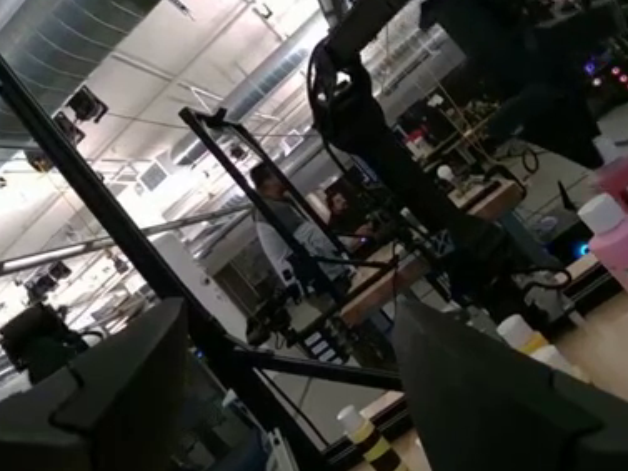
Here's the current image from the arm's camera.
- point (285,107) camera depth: 5.143 metres
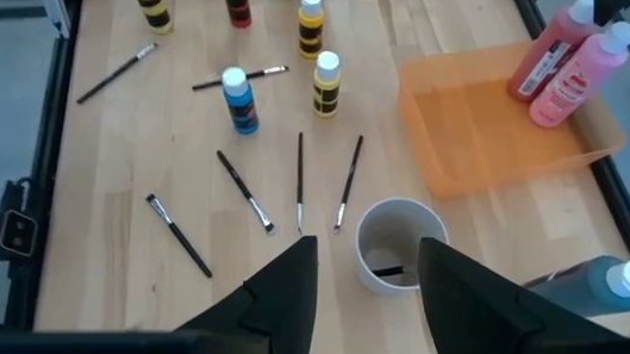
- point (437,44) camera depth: 0.613 metres
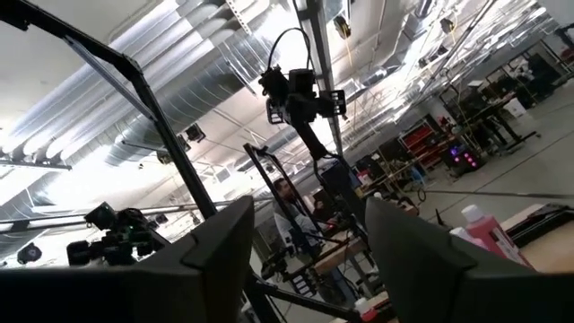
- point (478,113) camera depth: 5.098 metres
